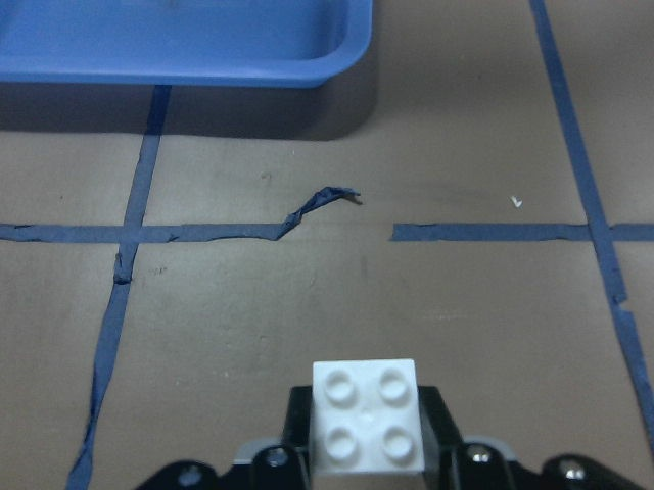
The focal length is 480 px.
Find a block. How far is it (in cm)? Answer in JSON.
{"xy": [364, 415], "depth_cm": 14.2}
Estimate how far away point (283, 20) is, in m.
0.337
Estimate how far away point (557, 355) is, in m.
0.235
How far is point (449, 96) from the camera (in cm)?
30.9
